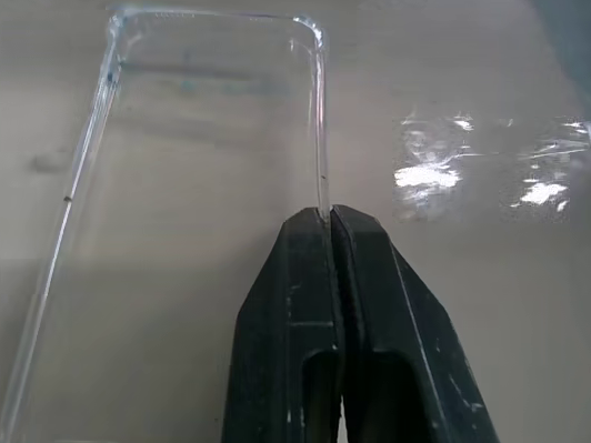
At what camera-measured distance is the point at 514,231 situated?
0.409 feet

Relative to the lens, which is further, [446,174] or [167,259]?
[446,174]

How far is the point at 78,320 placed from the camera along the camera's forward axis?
0.10 meters

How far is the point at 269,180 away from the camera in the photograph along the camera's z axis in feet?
0.40

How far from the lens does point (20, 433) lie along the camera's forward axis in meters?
0.09

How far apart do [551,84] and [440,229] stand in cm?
8.7

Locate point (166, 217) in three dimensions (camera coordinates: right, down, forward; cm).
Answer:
(-3.4, -0.1, 11.3)

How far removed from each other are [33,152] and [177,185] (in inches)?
1.74

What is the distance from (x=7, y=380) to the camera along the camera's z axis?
9.2 cm

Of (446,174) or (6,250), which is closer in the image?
(6,250)

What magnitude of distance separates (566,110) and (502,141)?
0.03 metres

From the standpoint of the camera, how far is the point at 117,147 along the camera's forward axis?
0.404ft

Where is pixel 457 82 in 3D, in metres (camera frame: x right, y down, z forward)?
(0.058, -0.050, 0.156)

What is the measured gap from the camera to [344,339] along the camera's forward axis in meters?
0.06

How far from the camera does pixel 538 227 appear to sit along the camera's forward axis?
0.13 metres

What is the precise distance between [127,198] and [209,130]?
31 millimetres

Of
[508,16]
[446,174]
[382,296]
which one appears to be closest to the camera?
[382,296]

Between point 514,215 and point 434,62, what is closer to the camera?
point 514,215

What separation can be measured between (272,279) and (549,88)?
0.15 m

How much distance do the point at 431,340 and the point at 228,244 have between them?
2.39 inches

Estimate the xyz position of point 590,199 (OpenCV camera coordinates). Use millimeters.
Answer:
(90, -7, 134)

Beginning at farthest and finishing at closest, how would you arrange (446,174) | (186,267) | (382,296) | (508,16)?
1. (508,16)
2. (446,174)
3. (186,267)
4. (382,296)

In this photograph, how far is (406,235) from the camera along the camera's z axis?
0.12m
